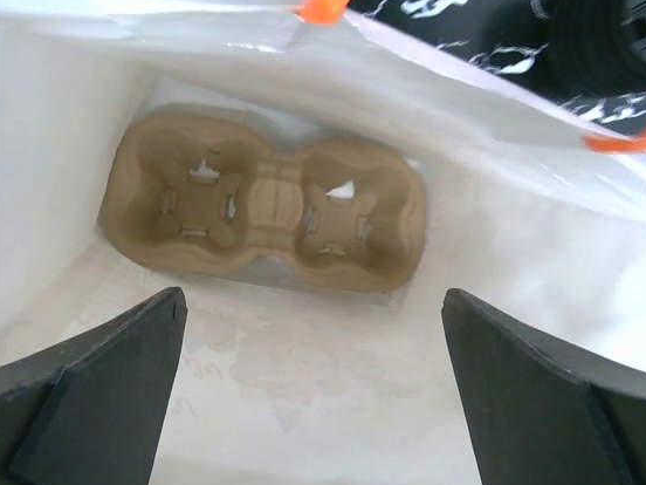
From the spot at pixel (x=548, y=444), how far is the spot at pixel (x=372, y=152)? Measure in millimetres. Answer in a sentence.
The spot at pixel (x=548, y=444) and the spot at pixel (x=372, y=152) sit about 257 mm from each other.
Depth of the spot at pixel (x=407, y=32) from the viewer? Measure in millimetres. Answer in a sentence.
The camera sees the spot at pixel (x=407, y=32) at a depth of 339 mm.
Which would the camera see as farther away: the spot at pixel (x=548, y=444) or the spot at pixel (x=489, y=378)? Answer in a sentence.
Between the spot at pixel (x=548, y=444) and the spot at pixel (x=489, y=378), the object deeper in the scene is the spot at pixel (x=489, y=378).
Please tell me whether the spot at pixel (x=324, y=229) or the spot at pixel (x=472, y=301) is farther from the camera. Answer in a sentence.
From the camera's viewpoint, the farther of the spot at pixel (x=324, y=229) and the spot at pixel (x=472, y=301) is the spot at pixel (x=324, y=229).
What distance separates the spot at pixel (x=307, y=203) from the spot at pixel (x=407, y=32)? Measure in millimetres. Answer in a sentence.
Between the spot at pixel (x=307, y=203) and the spot at pixel (x=407, y=32), the distance is 152 mm.
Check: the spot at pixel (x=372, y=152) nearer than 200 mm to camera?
No
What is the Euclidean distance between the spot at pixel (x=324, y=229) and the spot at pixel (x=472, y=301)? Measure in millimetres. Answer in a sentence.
The Euclidean distance from the spot at pixel (x=324, y=229) to the spot at pixel (x=472, y=301) measures 197 mm.
